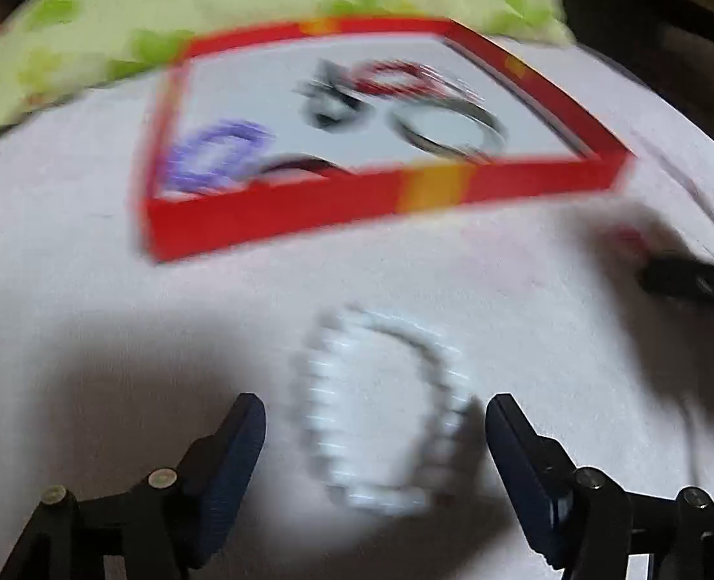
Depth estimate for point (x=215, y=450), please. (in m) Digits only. 0.084
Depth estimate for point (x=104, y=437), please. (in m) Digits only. 0.111
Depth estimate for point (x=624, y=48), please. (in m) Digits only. 0.661
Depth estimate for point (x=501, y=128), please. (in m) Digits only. 0.231
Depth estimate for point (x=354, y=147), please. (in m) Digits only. 0.205
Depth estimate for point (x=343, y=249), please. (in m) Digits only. 0.164
